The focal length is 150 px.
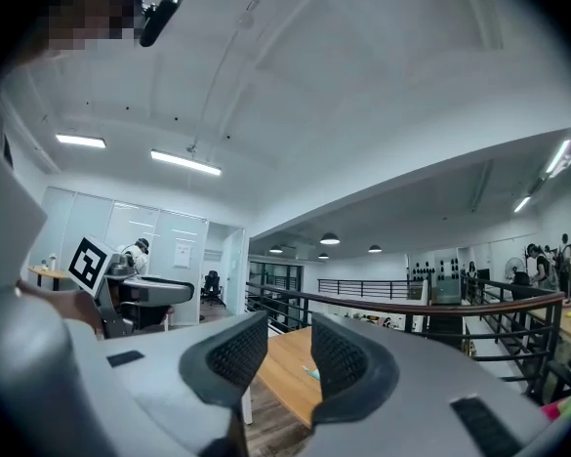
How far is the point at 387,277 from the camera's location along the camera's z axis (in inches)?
212.27

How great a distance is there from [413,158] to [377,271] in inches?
247.26

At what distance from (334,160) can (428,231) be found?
5.439m

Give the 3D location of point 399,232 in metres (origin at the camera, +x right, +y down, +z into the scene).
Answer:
(4.722, 0.117, 5.145)

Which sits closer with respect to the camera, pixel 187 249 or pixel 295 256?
pixel 187 249

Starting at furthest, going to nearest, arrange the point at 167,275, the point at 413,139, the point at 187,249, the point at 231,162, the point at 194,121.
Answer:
1. the point at 231,162
2. the point at 187,249
3. the point at 167,275
4. the point at 194,121
5. the point at 413,139

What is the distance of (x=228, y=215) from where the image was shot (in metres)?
3.460

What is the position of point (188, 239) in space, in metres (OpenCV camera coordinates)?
(-2.057, 0.213, 2.838)

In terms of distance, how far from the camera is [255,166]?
3.291 m

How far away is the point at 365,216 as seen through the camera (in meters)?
4.946

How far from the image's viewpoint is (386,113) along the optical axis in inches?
50.44

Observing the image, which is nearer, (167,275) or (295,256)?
(167,275)

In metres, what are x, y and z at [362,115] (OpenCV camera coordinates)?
(0.990, -1.511, 1.559)

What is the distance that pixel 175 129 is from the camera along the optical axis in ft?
6.865

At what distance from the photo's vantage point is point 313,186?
2.105 meters

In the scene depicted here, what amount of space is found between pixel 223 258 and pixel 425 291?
7.589m

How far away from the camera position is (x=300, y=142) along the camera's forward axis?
265.3cm

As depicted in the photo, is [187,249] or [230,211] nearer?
[187,249]

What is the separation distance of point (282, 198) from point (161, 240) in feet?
8.486

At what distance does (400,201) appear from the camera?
3.749 metres

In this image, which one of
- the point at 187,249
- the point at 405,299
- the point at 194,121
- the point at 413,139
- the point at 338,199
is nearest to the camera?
the point at 413,139

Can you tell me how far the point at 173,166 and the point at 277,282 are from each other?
606.8cm

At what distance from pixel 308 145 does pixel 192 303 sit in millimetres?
3805
